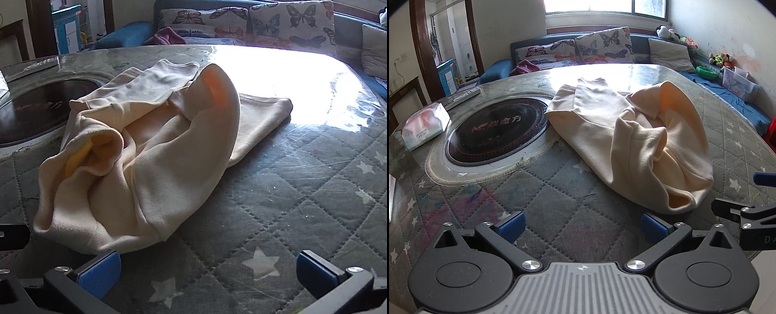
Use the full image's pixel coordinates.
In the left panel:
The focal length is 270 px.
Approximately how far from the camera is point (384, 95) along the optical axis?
129.3 cm

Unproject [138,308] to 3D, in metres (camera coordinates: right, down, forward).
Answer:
(-0.035, 0.094, 0.149)

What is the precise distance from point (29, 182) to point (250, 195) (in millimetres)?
225

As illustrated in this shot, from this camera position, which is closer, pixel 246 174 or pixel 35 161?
pixel 246 174

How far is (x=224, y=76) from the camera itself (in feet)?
0.838

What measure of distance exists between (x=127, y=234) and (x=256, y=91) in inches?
12.01

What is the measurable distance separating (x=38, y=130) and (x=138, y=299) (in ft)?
1.004

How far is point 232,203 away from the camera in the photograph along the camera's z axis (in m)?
0.220

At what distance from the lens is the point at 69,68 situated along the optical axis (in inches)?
22.69

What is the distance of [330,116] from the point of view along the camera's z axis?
34.6cm

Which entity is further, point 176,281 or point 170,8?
point 170,8

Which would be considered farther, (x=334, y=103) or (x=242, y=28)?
(x=242, y=28)

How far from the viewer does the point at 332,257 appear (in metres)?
0.173

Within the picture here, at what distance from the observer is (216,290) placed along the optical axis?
15.9 cm

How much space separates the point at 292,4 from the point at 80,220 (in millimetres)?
1954

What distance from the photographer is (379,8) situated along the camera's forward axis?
2.027 m

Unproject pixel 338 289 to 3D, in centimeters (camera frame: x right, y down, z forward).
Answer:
(4.5, 4.0, 6.8)
